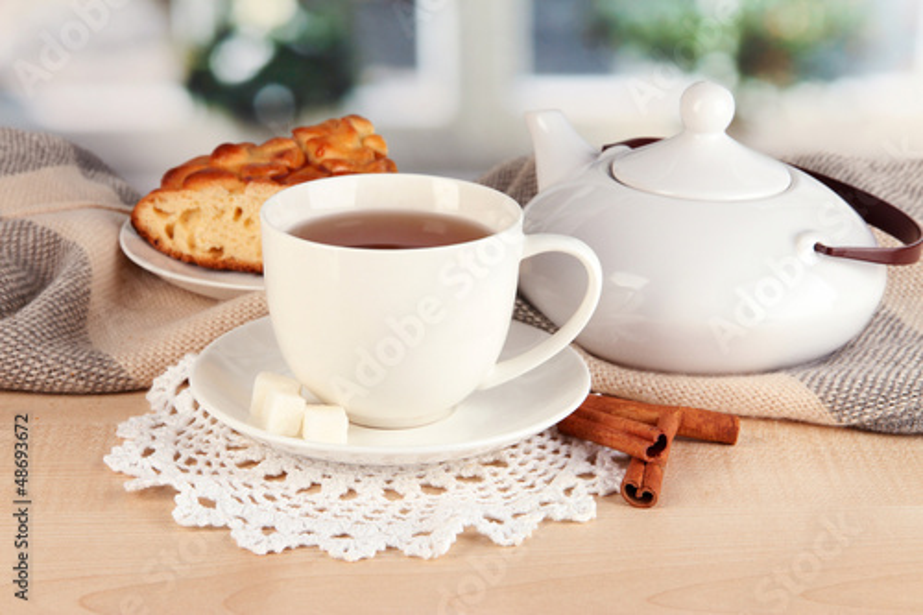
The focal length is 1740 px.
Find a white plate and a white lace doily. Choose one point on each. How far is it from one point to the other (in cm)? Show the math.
White plate: pixel (401, 444), depth: about 63.3 cm
White lace doily: pixel (353, 490), depth: about 63.3 cm
Offset across the image: about 2.4 cm
Depth offset = 63.3 - 63.3 = 0.0 cm
Total distance = sqrt(offset across the image^2 + depth offset^2) = sqrt(2.4^2 + 0.0^2) = 2.4 cm
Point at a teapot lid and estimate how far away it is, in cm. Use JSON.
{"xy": [704, 156], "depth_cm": 70.0}
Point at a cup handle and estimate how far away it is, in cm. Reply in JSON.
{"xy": [569, 325], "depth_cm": 65.1}
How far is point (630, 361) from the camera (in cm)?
70.4
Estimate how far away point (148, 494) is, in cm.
63.2
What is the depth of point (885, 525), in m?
0.618
